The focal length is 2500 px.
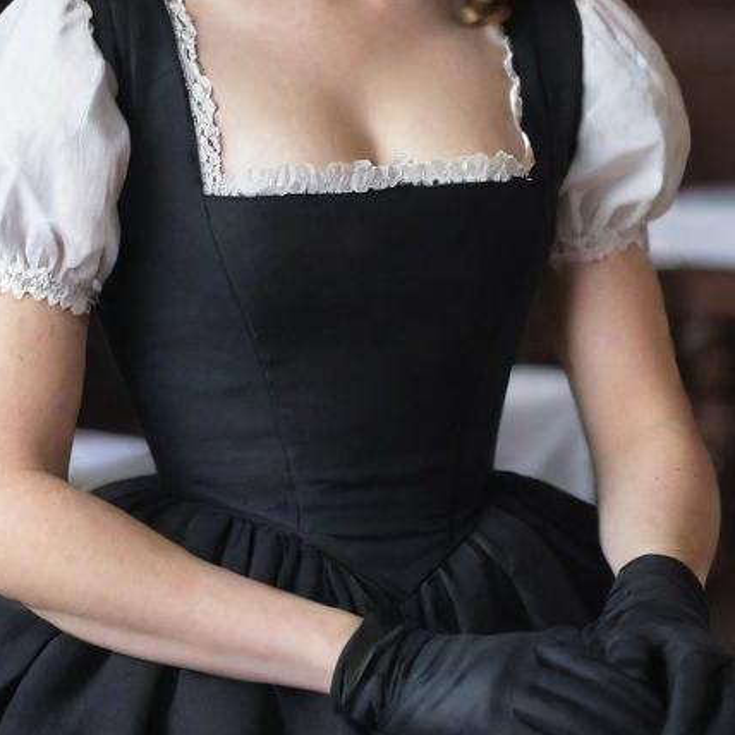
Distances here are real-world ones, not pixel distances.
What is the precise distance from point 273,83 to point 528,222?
195 millimetres

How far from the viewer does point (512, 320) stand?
1.68m

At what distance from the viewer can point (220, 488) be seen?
1615 millimetres

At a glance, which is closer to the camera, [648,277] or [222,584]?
[222,584]

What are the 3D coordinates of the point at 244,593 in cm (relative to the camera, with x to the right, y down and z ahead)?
(-7, 13, 146)

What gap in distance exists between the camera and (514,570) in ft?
5.33

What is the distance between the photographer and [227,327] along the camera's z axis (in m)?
1.58

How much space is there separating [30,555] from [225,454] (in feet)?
0.57

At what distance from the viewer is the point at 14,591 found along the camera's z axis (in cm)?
151

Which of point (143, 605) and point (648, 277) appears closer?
point (143, 605)

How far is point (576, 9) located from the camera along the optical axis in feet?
5.77

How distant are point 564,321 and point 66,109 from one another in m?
0.41

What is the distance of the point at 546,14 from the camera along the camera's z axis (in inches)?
68.9

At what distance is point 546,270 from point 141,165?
1.06 feet

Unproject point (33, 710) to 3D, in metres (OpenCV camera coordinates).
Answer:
(-0.20, 0.20, 1.51)

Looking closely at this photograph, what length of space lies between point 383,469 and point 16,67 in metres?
0.35

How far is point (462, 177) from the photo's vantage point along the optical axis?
1630mm

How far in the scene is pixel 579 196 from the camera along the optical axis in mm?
1722

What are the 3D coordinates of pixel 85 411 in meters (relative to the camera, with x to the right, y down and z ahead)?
(-0.71, 0.11, 6.32)

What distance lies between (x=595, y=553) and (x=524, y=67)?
34 centimetres
